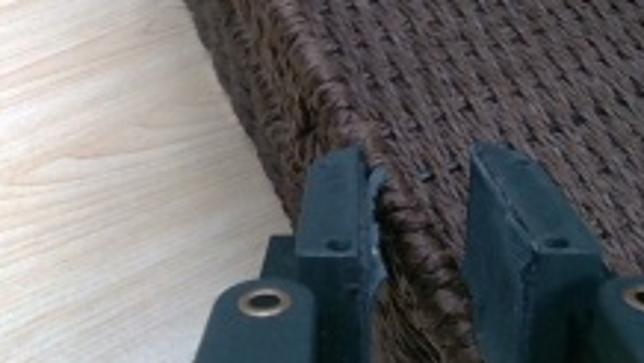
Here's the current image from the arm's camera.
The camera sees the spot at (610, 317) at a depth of 0.067 metres.
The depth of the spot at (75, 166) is 0.255 metres.
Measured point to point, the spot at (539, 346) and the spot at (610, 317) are 0.013 metres apart.
